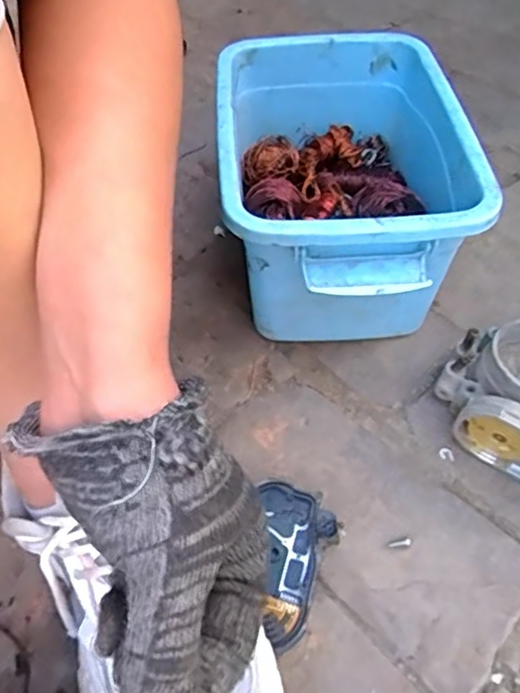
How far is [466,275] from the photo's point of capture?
0.587 metres

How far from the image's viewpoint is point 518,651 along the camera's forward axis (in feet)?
1.368

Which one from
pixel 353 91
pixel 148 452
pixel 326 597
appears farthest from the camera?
pixel 353 91

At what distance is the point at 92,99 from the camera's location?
23.8cm

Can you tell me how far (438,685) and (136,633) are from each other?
266 millimetres

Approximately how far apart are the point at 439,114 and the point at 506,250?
17.0cm

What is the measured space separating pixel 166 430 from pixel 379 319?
0.330 metres

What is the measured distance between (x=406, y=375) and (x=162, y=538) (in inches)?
13.67

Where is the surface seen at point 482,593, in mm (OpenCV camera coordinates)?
(145, 159, 427)

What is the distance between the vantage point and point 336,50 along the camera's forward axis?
1.828 ft

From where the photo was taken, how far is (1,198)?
0.216 m

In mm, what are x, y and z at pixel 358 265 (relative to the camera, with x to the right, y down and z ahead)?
(69, -59, 428)

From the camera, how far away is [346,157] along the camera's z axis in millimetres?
567

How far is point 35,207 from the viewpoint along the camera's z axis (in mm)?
234

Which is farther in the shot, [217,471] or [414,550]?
[414,550]

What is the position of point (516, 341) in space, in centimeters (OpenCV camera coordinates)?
(20.1, -0.6, 48.9)

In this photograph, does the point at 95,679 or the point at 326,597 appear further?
the point at 326,597

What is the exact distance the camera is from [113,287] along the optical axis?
0.225m

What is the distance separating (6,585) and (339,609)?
23.4 centimetres

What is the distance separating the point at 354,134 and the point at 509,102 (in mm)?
242

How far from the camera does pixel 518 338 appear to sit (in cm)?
48.6

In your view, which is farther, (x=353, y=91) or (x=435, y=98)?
(x=353, y=91)

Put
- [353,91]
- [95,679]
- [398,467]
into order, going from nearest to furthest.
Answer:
[95,679] < [398,467] < [353,91]
